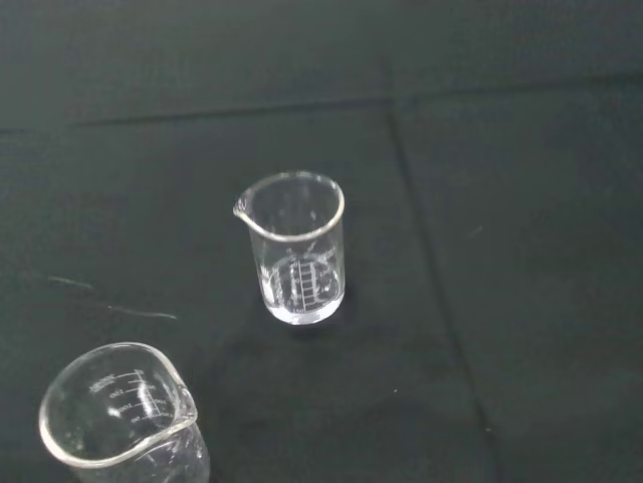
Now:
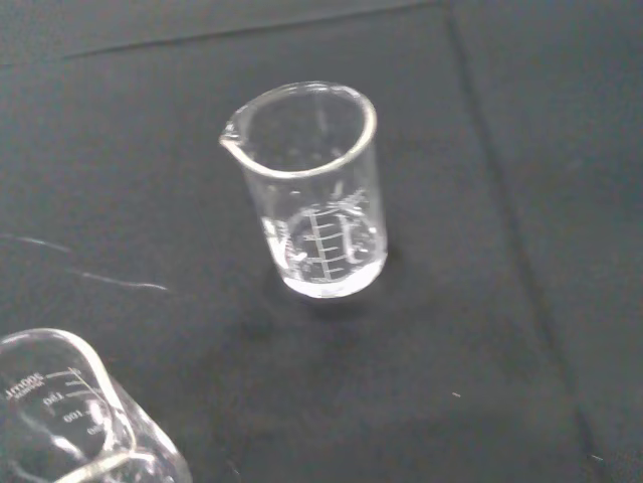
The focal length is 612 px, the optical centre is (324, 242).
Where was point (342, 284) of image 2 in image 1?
[313, 314]
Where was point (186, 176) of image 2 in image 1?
[185, 229]
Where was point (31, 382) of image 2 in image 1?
[106, 381]
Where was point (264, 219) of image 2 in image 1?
[261, 267]
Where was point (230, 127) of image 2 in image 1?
[241, 201]
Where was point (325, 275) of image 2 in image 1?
[302, 307]
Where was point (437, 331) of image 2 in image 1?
[381, 348]
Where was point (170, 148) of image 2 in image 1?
[170, 206]
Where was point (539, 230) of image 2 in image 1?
[451, 276]
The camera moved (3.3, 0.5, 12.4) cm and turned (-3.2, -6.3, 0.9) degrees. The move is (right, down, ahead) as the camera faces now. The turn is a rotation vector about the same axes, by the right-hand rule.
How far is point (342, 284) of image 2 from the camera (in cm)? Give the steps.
Same point in image 1: (313, 314)
Lens distortion: small
With the camera's turn undone = (313, 314) rotated by (3.2, 6.3, -0.9) degrees = (381, 279)
Disparity in x = 381 - 342 = 39 px
Pixels from centre = 381 - 324 = 57 px
Depth = (focal length * move right - pixels from centre * move ahead) / disparity = (612 * 3.3 - 57 * 12.4) / 39 = (2019.6 - 706.8) / 39 = 1312.8 / 39 = 33.7 cm
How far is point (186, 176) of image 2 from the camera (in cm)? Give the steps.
Same point in image 1: (185, 229)
Lens distortion: small
With the camera's turn undone = (185, 229) rotated by (3.2, 6.3, -0.9) degrees = (254, 197)
Disparity in x = 254 - 186 = 68 px
Pixels from centre = 254 - 324 = -70 px
Depth = (focal length * move right - pixels from centre * move ahead) / disparity = (612 * 3.3 - (-70) * 12.4) / 68 = (2019.6 - (-868)) / 68 = 2887.6 / 68 = 42.5 cm
